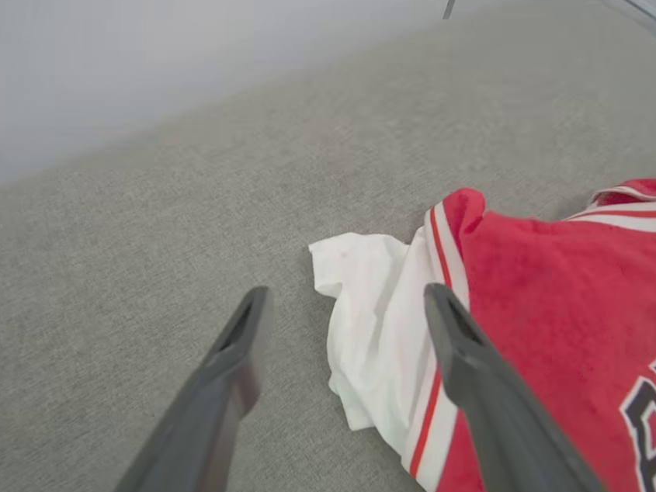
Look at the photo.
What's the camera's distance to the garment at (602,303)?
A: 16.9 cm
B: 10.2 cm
A
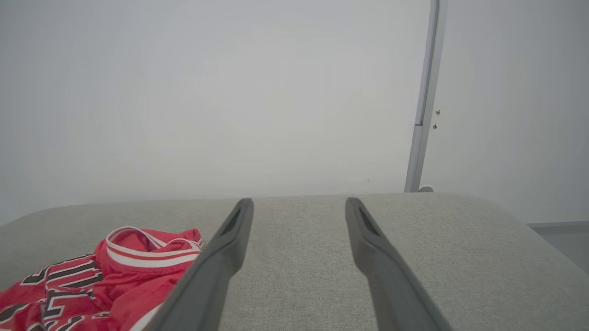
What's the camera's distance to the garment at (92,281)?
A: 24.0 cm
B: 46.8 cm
A
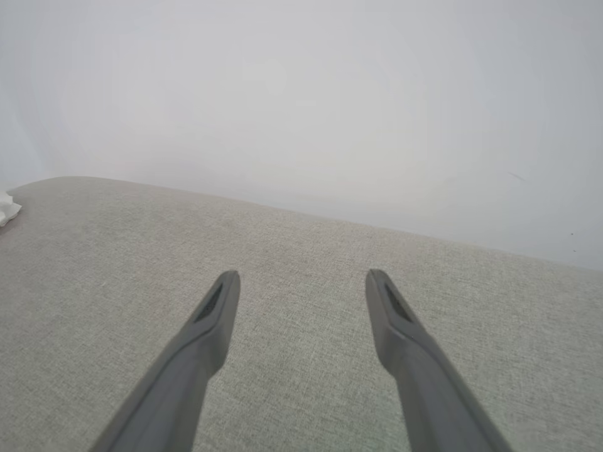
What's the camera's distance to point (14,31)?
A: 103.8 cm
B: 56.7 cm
B
